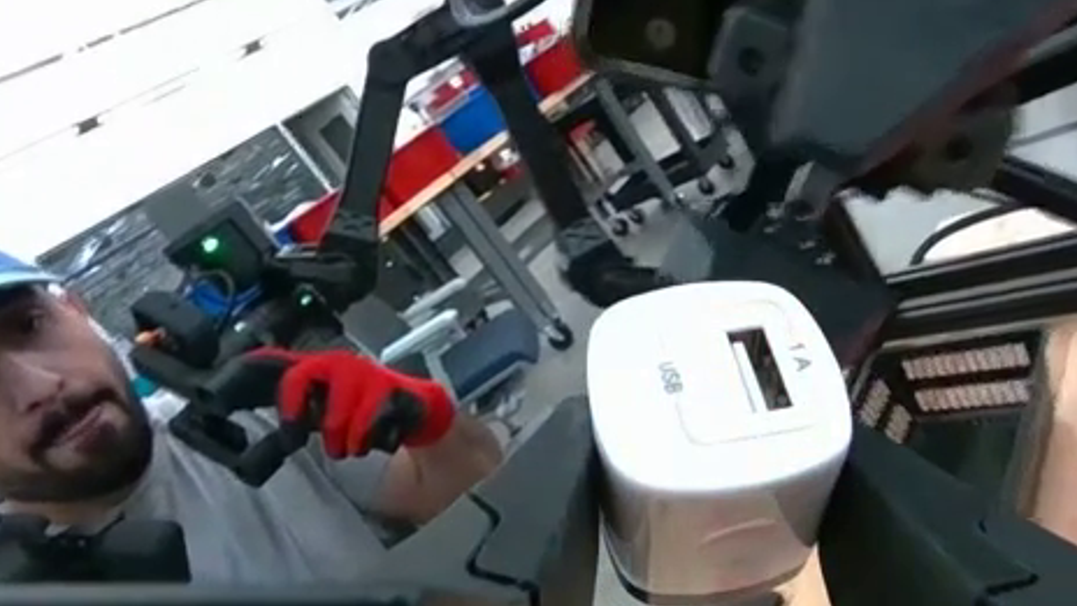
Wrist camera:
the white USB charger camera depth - 83 millimeters
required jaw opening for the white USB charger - 28 millimeters
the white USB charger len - 40 millimeters
